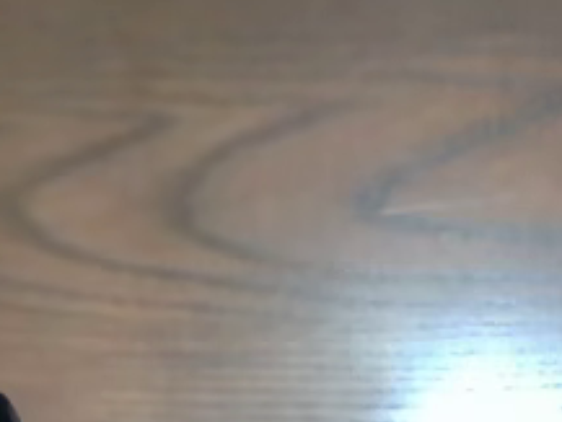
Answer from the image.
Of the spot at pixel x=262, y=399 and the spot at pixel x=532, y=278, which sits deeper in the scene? the spot at pixel x=262, y=399
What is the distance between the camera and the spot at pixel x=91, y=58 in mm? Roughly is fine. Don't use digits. four hundred thirty-three millimetres
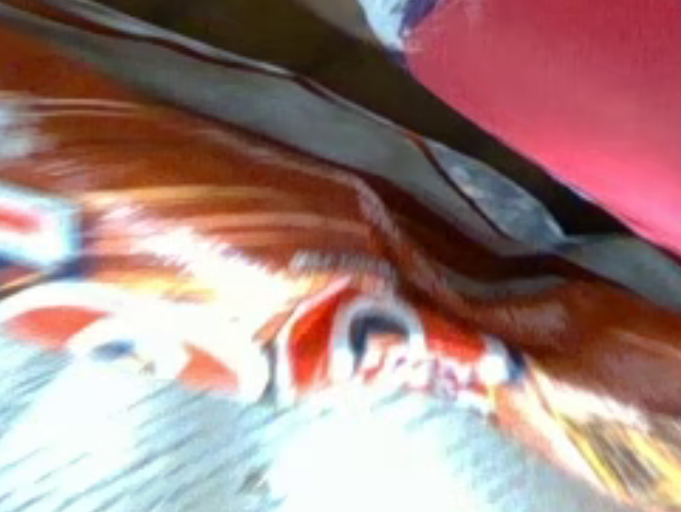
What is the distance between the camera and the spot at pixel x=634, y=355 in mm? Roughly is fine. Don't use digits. one hundred twenty-four millimetres
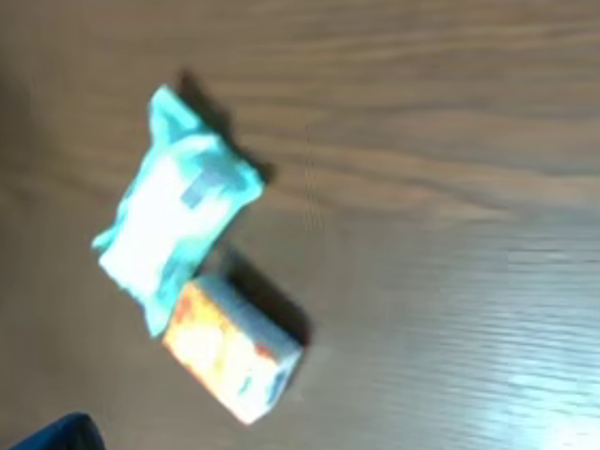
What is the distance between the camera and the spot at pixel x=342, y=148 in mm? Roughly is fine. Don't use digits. three hundred sixty-four millimetres
